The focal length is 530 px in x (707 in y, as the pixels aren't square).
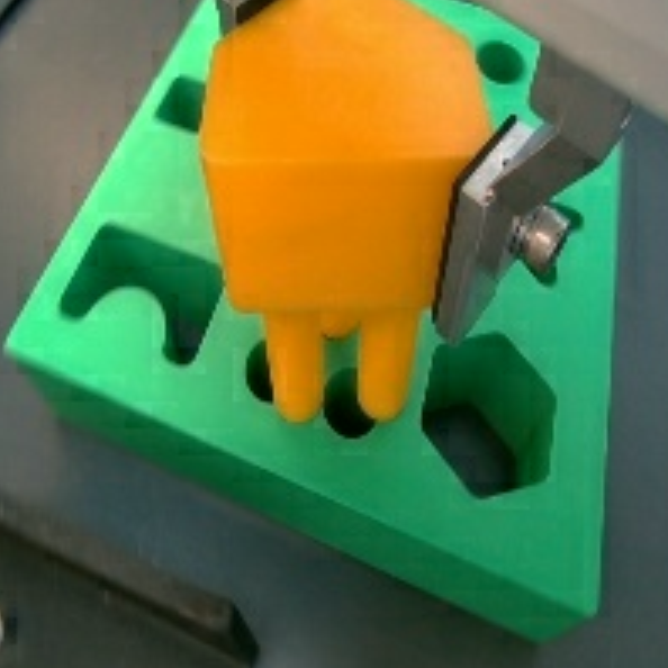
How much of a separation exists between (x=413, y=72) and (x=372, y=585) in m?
0.159

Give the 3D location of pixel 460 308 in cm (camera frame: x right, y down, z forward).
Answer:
(3.0, -0.5, 12.6)

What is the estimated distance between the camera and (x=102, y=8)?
0.367 m

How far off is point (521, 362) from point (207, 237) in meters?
0.138

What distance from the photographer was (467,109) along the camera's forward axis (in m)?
0.120

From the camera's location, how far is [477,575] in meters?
0.186

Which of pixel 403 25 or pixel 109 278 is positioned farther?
pixel 109 278

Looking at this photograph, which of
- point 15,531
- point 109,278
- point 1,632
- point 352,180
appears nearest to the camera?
point 352,180

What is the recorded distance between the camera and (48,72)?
1.116 ft

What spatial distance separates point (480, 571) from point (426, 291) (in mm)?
88

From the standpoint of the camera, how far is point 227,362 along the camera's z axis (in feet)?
0.676

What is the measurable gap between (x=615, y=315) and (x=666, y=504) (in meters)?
0.076

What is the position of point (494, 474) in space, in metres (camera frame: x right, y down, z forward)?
(0.073, 0.048, 0.242)

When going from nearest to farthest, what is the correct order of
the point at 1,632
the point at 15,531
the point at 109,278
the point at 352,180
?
the point at 352,180
the point at 15,531
the point at 1,632
the point at 109,278

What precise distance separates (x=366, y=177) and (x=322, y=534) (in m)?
0.136

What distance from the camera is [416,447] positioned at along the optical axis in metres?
0.195

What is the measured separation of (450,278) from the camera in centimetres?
12.3

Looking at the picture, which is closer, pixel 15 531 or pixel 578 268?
pixel 15 531

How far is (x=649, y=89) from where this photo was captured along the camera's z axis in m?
0.067

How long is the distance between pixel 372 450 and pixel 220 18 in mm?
119

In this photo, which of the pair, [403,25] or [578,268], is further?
[578,268]

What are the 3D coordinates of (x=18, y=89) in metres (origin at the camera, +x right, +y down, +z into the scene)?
(-0.204, -0.119, 0.333)

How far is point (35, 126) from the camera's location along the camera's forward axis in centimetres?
32.0
